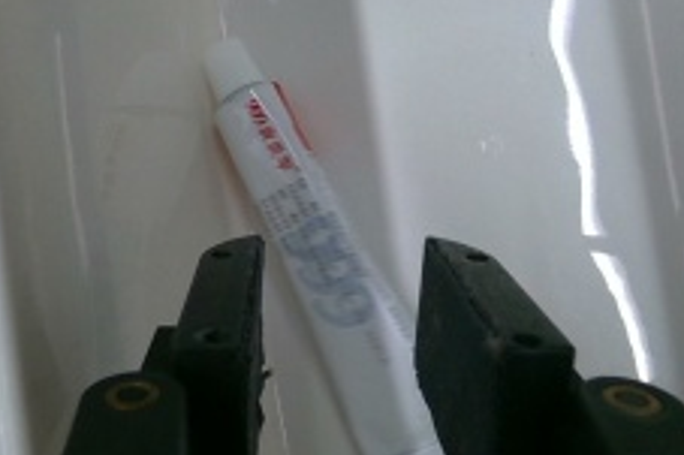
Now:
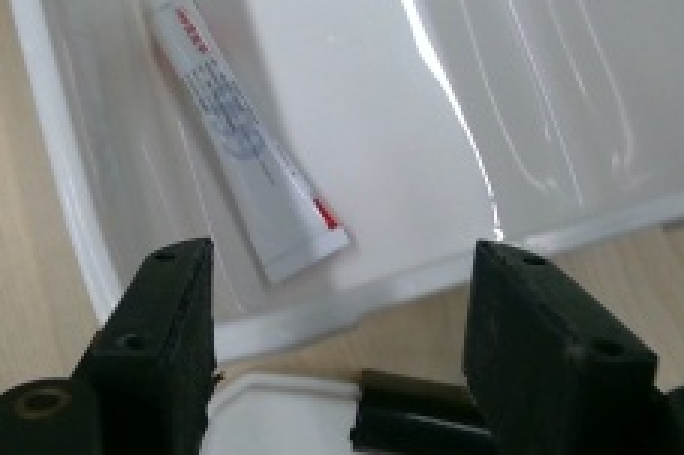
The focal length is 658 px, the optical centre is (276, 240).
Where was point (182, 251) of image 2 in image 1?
on the gripper
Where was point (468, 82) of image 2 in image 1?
[670, 238]
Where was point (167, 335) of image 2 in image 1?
on the gripper
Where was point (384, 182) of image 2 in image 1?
hidden
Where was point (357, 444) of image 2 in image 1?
out of view
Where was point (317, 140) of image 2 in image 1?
hidden
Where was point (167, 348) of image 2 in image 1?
on the gripper
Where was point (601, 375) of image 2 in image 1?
on the gripper
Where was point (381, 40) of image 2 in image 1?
[551, 156]
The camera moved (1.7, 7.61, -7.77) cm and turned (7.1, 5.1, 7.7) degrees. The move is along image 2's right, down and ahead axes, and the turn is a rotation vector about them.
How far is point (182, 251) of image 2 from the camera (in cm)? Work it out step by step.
Same point in image 1: it moves with the camera, so can't triangulate
Estimated depth ≈ 10.4 cm
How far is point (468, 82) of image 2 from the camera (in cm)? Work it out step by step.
Same point in image 1: (670, 238)
Lens distortion: small
Corrected for the turn = (670, 238) rotated by (-7.1, -5.1, -7.7) degrees = (597, 271)
Shift in y = 271 - 82 = 189 px
Pixels from centre = 271 - 240 = 31 px
Depth = (focal length · move down - pixels from centre · move ahead) / shift = (658 · 7.61 - 31 · (-7.77)) / 189 = (5007.38 - (-240.87)) / 189 = 5248.25 / 189 = 27.8 cm
